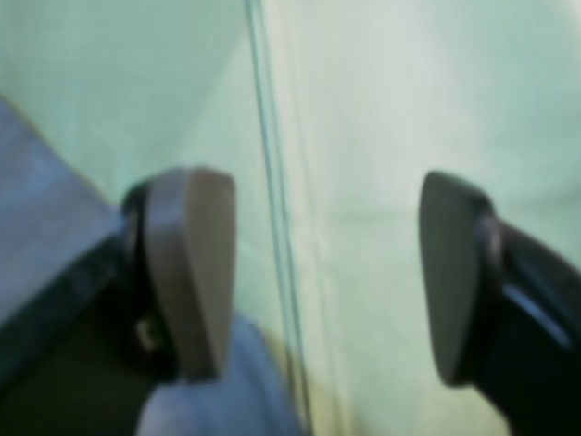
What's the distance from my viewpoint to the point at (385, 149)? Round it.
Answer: I'd estimate 8 in.
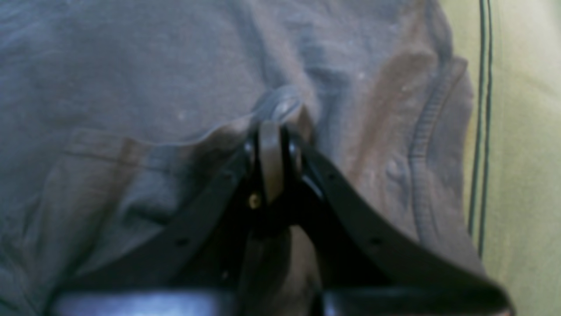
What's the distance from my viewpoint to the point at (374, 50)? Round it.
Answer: I'd estimate 7 in.
